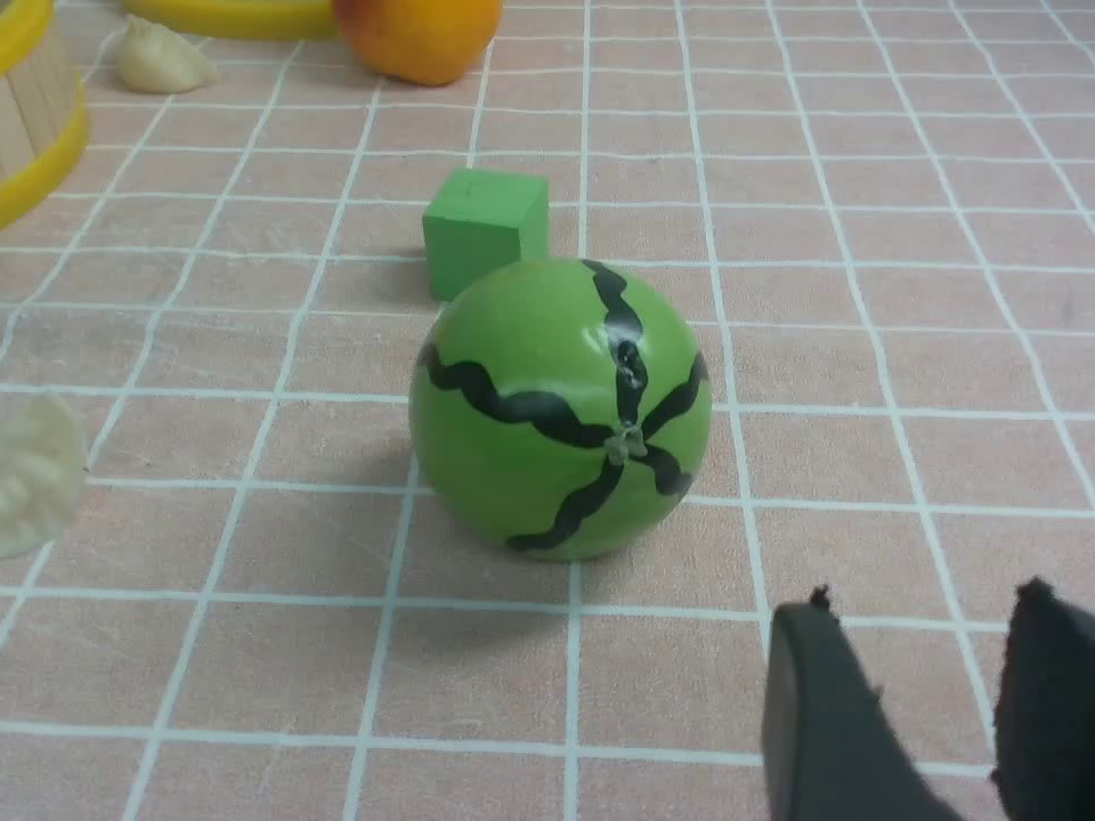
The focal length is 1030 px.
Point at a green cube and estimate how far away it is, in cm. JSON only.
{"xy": [487, 214], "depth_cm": 33.7}
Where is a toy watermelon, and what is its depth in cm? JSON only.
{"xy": [559, 395], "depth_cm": 22.4}
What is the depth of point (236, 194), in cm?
41.5
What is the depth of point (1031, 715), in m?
0.102
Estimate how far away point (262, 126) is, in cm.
45.8
